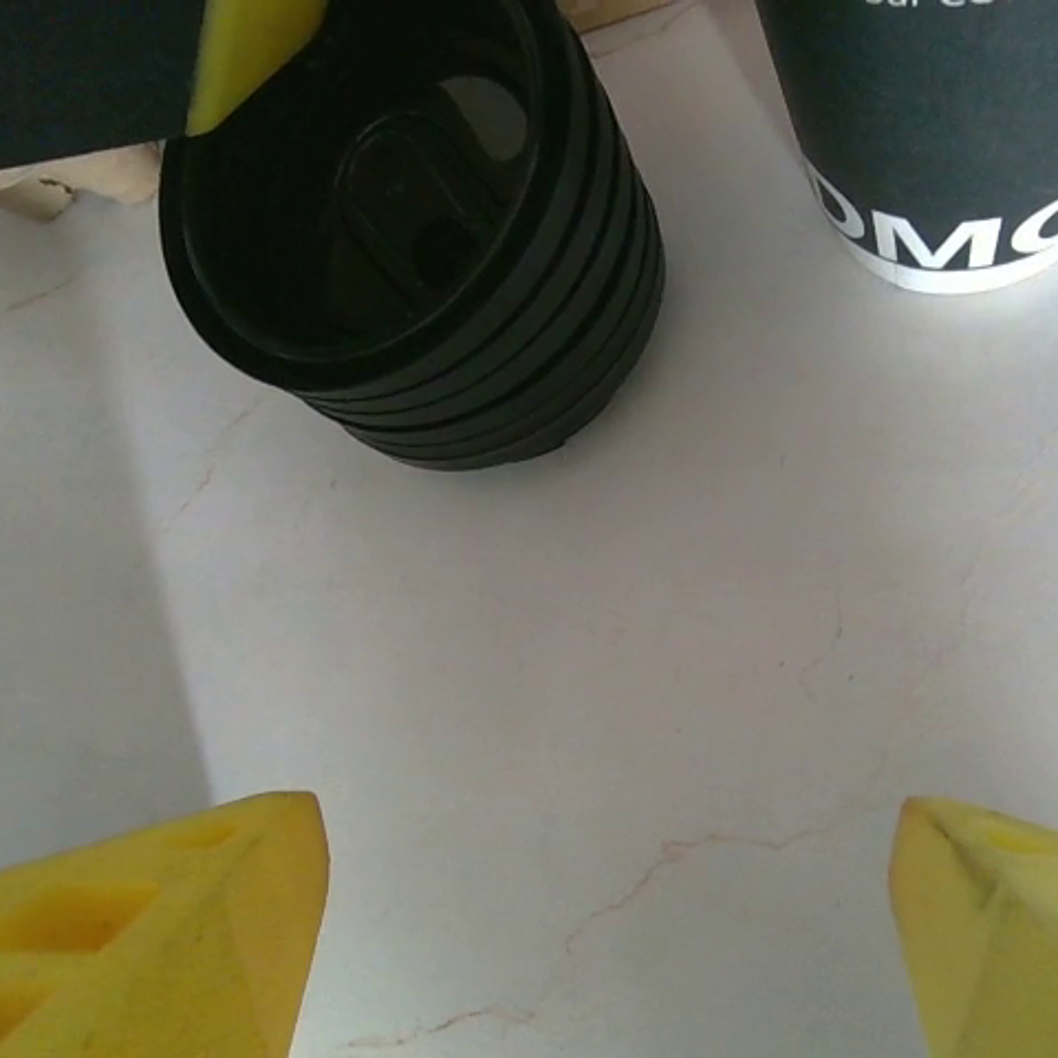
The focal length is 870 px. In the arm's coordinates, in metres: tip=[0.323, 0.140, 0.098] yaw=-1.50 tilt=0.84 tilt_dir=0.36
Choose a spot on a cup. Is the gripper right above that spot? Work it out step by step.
Cup: at (970, 131)
Where the gripper would land: (741, 833)
Offset right in the picture ≈ 0.052 m
Offset up in the picture ≈ 0.105 m
Picture right, in the arm's axes = (cos(yaw), sin(yaw)) = (cos(-1.50), sin(-1.50)) = (0.071, -0.997)
Picture up, in the arm's axes = (-sin(yaw), cos(yaw)) = (0.997, 0.071)
Move = offset right * picture right + offset up * picture up = 0.052 * (0.071, -0.997) + 0.105 * (0.997, 0.071) = (0.108, -0.044) m
New position = tip + move = (0.323, 0.140) + (0.108, -0.044) = (0.431, 0.096) m
Distance to move = sqrt(0.108^2 + (-0.044)^2) = 0.117 m
Lined up (within 0.02 m)? 0.117 >= 0.02, so no
